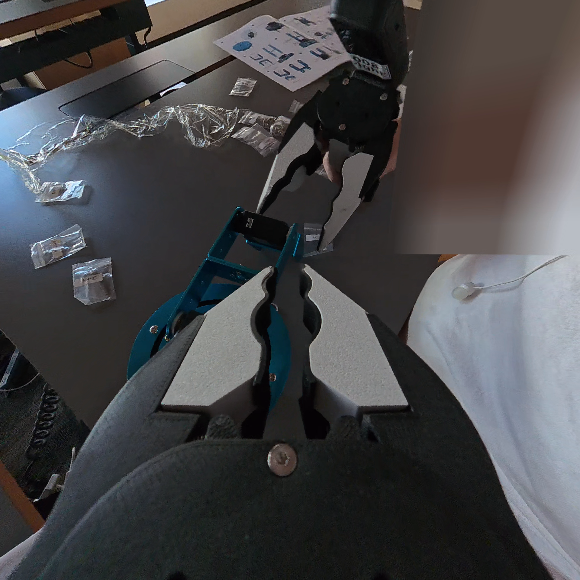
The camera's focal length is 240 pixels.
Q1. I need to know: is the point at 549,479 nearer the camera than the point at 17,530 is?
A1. Yes.

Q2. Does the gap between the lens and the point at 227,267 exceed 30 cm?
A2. No.

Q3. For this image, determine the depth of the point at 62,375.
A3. About 24.4 cm.

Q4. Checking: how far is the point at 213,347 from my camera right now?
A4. About 8.1 cm.

